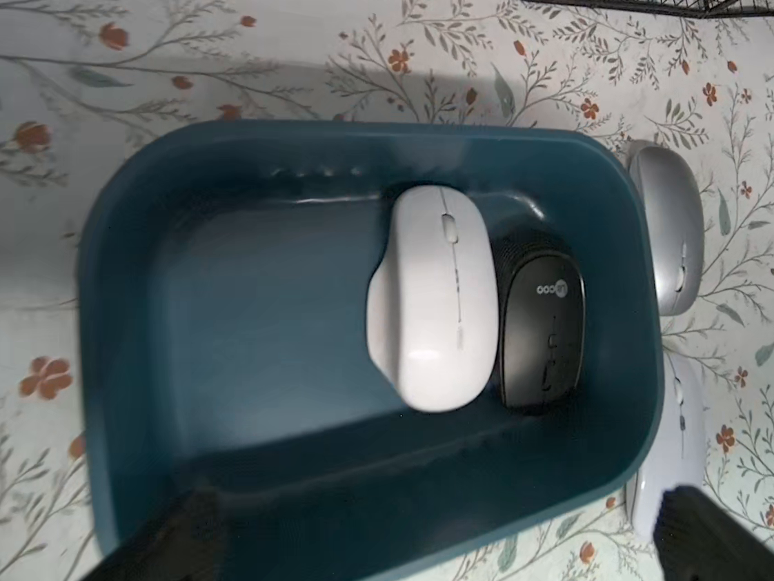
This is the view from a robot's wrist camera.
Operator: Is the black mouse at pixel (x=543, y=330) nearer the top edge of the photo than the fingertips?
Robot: yes
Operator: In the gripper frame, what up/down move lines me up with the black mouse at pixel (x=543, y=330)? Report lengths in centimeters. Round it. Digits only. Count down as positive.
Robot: 6
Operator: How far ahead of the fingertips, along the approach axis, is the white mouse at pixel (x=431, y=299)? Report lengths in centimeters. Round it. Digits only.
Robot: 13
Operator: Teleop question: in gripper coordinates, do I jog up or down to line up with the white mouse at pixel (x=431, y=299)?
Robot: down
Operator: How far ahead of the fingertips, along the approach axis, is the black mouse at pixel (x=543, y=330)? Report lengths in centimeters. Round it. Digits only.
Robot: 14
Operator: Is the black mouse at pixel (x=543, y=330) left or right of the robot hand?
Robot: right
